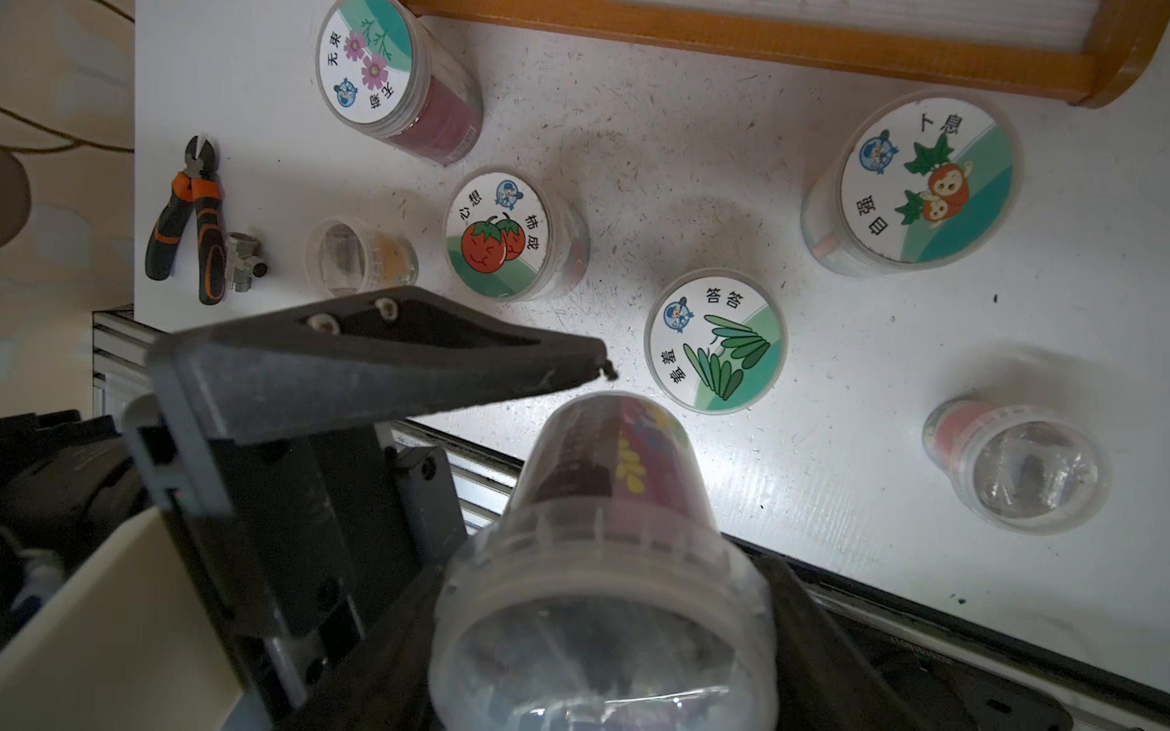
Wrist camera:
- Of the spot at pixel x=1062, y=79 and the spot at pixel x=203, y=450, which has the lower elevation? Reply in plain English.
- Of the spot at pixel x=1062, y=79 and the spot at pixel x=203, y=450, the spot at pixel x=1062, y=79 is lower.
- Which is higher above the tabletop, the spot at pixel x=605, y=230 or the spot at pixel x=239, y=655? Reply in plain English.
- The one that's higher is the spot at pixel x=239, y=655.
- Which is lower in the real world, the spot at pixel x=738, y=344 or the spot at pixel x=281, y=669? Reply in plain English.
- The one that's lower is the spot at pixel x=738, y=344.
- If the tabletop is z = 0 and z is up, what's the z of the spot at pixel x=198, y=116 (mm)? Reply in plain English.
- The spot at pixel x=198, y=116 is 0 millimeters above the tabletop.
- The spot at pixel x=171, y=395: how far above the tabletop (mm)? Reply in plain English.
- Relative to the tabletop, the height of the spot at pixel x=171, y=395 is 281 millimeters.
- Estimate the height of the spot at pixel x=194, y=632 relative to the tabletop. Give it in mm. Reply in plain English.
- Measured up from the tabletop, the spot at pixel x=194, y=632 is at 277 millimeters.
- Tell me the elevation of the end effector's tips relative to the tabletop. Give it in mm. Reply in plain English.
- The fingertips are 254 millimeters off the tabletop.
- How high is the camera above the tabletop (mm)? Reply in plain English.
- The camera is 339 millimeters above the tabletop.
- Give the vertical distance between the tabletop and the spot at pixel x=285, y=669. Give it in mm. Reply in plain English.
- The spot at pixel x=285, y=669 is 267 millimeters above the tabletop.
